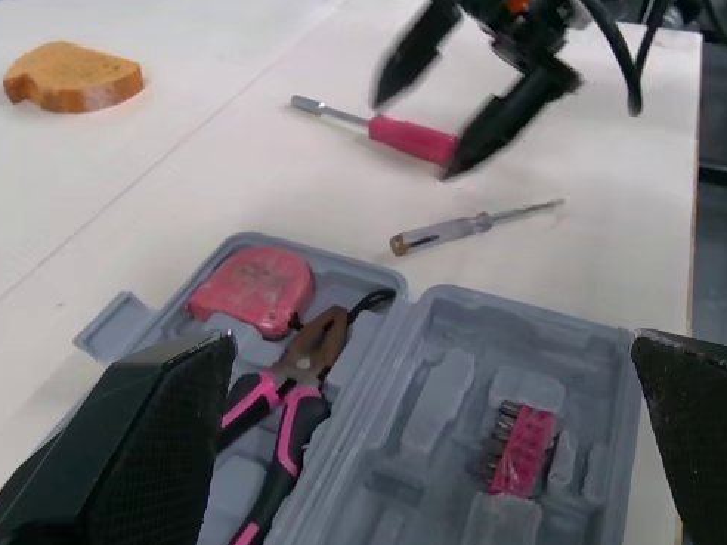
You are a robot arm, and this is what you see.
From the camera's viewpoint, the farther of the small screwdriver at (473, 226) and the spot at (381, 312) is the small screwdriver at (473, 226).
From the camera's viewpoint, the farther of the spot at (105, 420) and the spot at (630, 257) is the spot at (630, 257).
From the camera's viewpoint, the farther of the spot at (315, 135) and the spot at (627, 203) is the spot at (315, 135).
